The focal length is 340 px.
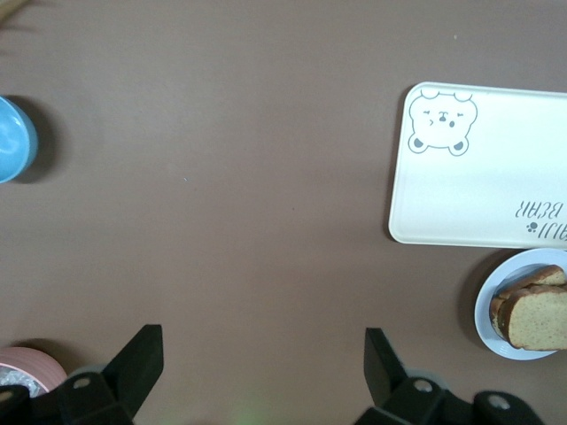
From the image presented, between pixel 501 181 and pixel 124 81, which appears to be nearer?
pixel 124 81

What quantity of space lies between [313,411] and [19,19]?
2.704 ft

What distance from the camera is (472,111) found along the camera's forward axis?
1.842ft

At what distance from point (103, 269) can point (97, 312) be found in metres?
0.082

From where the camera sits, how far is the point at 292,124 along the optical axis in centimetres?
55.3

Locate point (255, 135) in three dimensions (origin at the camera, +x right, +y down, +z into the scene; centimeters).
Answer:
(-5.0, -13.1, 55.4)

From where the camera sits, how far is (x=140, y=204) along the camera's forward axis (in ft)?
1.865

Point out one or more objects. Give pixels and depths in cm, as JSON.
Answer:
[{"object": "plate", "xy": [485, 319], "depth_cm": 61.8}]

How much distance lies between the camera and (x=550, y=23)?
0.540 metres

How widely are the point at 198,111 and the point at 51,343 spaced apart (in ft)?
1.613

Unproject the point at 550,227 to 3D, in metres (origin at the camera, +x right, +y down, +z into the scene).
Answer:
(0.478, 0.021, 0.615)

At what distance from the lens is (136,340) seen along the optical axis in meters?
0.134

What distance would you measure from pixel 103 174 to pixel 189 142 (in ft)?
0.495

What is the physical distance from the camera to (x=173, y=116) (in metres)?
0.541

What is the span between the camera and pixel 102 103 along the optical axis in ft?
1.744

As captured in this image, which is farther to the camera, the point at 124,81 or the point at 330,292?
the point at 330,292

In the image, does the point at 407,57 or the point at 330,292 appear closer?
the point at 407,57

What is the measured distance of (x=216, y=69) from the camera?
52.9cm
